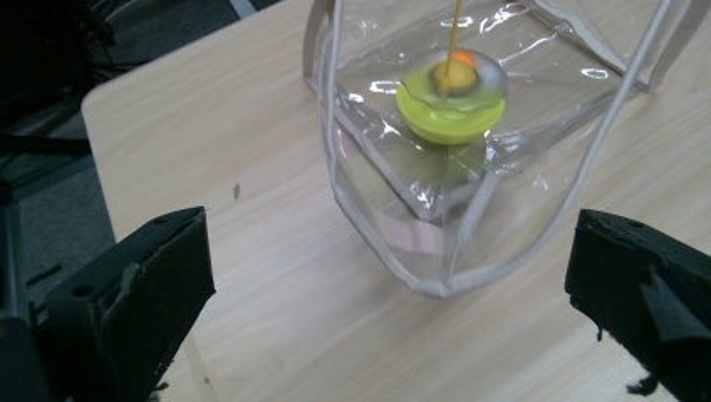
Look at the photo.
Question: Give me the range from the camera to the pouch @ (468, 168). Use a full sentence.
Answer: Measured from the camera, the pouch @ (468, 168) is 30.8 cm away.

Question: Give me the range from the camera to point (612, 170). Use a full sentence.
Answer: Measured from the camera, point (612, 170) is 29.6 cm away.

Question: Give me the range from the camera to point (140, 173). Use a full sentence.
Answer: Measured from the camera, point (140, 173) is 34.7 cm away.

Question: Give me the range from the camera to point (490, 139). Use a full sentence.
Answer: Measured from the camera, point (490, 139) is 32.1 cm away.

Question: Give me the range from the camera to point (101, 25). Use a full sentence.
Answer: Measured from the camera, point (101, 25) is 133.6 cm away.

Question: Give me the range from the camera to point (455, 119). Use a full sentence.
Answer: Measured from the camera, point (455, 119) is 27.9 cm away.

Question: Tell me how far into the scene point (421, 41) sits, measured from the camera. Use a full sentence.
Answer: The image puts point (421, 41) at a depth of 38.4 cm.

